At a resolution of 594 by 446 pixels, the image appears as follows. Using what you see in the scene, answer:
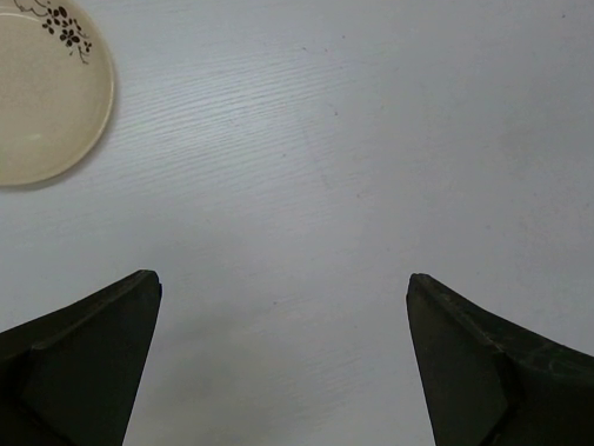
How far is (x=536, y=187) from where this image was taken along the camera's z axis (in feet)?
1.462

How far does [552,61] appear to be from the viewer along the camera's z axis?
44.9 centimetres

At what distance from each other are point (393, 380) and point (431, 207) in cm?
16.0

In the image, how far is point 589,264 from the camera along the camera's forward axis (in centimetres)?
46.1

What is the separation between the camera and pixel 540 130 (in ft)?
1.464

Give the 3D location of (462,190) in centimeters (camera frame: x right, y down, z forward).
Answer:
(15.3, -3.0, 42.7)

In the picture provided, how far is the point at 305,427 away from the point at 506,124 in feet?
1.097

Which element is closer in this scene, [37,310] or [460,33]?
[37,310]

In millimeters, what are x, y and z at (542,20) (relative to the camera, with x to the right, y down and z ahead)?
(238, -196, 446)

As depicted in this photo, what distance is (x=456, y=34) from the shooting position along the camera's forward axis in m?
0.425

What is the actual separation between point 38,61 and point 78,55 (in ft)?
0.096

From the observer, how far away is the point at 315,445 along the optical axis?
1.306 feet

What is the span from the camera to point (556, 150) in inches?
17.74

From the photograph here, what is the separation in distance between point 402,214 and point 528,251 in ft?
0.451

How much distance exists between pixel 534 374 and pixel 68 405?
3.44 inches

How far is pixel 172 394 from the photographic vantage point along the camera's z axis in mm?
370

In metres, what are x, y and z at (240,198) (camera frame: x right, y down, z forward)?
(-0.046, -0.020, 0.381)

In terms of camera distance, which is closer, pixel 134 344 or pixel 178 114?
pixel 134 344

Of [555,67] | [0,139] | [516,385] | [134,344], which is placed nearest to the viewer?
[516,385]

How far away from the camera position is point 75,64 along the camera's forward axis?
34.7cm

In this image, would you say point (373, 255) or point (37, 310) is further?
point (373, 255)

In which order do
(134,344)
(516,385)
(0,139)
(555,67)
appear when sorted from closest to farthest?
(516,385) < (134,344) < (0,139) < (555,67)

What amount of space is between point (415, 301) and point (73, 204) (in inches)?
11.86
